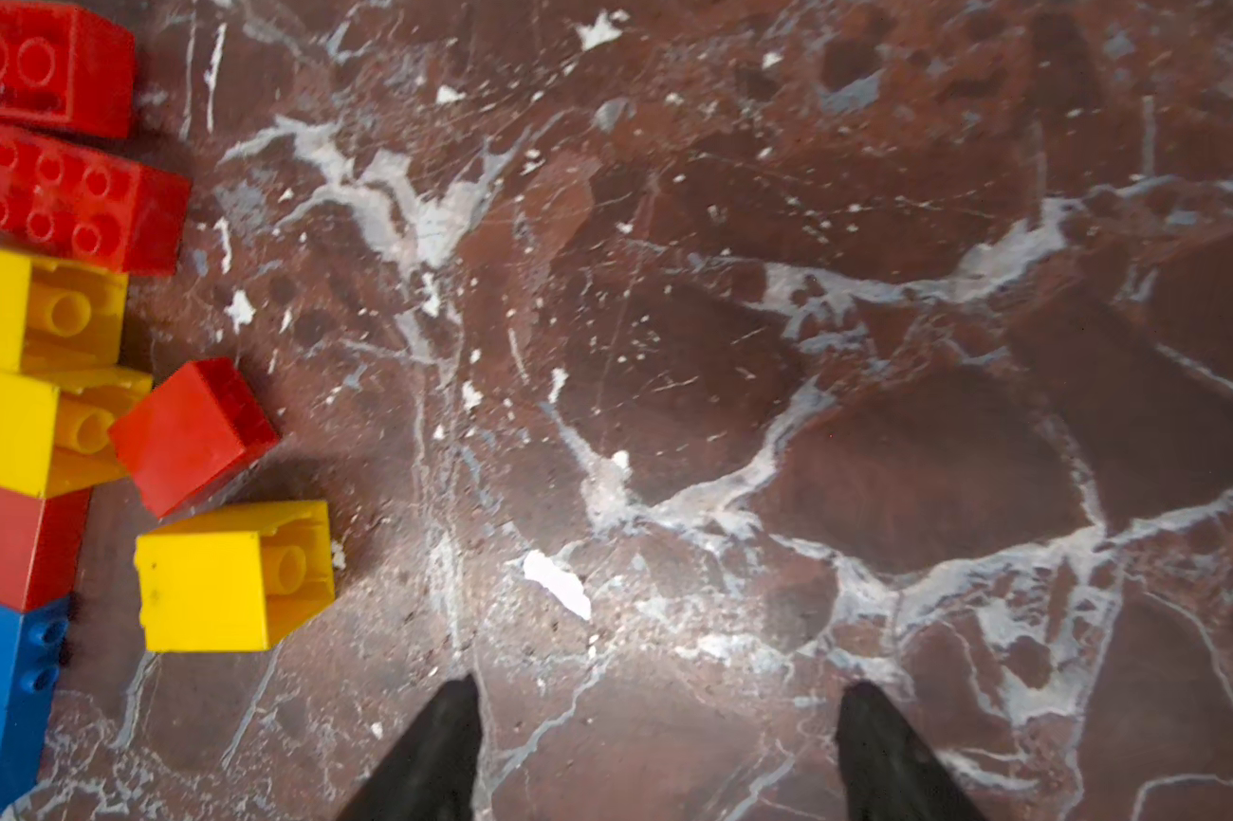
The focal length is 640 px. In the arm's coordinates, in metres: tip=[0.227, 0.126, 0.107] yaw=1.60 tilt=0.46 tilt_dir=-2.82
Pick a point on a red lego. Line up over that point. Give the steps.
Red lego: pixel (31, 62)
Going straight down, the gripper lands at: (692, 511)
Gap right in the picture ~ -0.198 m
Gap up in the picture ~ 0.129 m
Picture right, in the arm's axes = (cos(yaw), sin(yaw)) = (cos(1.60), sin(1.60)) = (-0.029, 1.000)
Picture up, in the arm's axes = (-sin(yaw), cos(yaw)) = (-1.000, -0.029)
Move = gap right * picture right + gap up * picture up = -0.198 * (-0.029, 1.000) + 0.129 * (-1.000, -0.029) = (-0.123, -0.202) m
New position = tip + move = (0.227, 0.126) + (-0.123, -0.202) = (0.104, -0.076) m
Distance to move = sqrt((-0.123)**2 + (-0.202)**2) = 0.237 m
Lined up before the move (within 0.02 m)? 0.237 >= 0.02, so no
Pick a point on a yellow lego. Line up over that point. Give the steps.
Yellow lego: pixel (233, 571)
Going straight down, the gripper lands at: (692, 511)
Gap right in the picture ~ -0.127 m
Gap up in the picture ~ -0.011 m
Picture right, in the arm's axes = (cos(yaw), sin(yaw)) = (cos(1.60), sin(1.60)) = (-0.029, 1.000)
Picture up, in the arm's axes = (-sin(yaw), cos(yaw)) = (-1.000, -0.029)
Move = gap right * picture right + gap up * picture up = -0.127 * (-0.029, 1.000) + (-0.011) * (-1.000, -0.029) = (0.015, -0.127) m
New position = tip + move = (0.227, 0.126) + (0.015, -0.127) = (0.242, -0.001) m
Distance to move = sqrt(0.015**2 + (-0.127)**2) = 0.128 m
Lined up before the move (within 0.02 m)? 0.128 >= 0.02, so no
